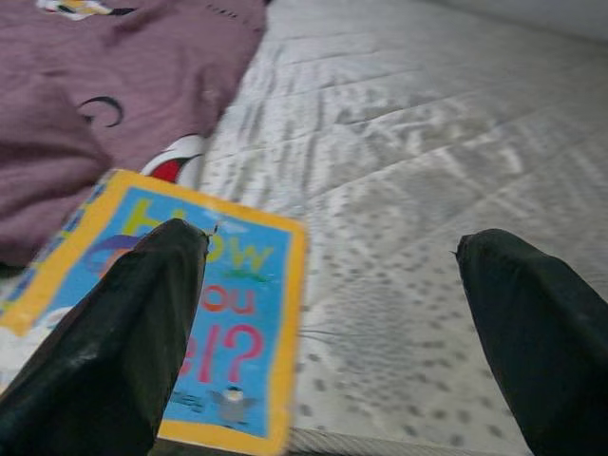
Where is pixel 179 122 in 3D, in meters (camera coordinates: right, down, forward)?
(-0.117, -0.096, 0.364)

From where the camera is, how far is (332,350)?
0.258 meters

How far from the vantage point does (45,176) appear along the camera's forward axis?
0.267 meters

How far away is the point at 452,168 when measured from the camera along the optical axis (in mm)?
471

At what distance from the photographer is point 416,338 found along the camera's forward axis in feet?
0.912

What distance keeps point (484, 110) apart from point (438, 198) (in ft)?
1.012

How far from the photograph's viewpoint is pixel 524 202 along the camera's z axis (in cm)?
44.5

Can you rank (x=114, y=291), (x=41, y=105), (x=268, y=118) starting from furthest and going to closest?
(x=268, y=118) → (x=41, y=105) → (x=114, y=291)

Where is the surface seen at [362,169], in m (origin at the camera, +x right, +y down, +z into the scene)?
(0.065, -0.061, 0.429)

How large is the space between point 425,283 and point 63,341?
11.69 inches

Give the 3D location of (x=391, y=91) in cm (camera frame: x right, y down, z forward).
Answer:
(13.9, -21.1, 61.3)

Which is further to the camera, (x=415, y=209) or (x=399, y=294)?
(x=415, y=209)

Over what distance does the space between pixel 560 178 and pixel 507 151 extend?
0.074 meters

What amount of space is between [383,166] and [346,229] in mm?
126

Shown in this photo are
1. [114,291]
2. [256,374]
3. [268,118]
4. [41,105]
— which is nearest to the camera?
[114,291]

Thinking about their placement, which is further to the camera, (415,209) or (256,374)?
(415,209)

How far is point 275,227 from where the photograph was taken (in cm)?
32.2

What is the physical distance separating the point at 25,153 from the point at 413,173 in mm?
362

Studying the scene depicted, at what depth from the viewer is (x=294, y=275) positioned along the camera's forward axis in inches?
11.46

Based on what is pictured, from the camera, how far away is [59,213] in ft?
0.870

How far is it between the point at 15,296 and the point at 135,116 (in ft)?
0.673

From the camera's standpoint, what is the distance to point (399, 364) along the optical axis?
261mm

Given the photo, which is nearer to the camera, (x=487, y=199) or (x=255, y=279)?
(x=255, y=279)
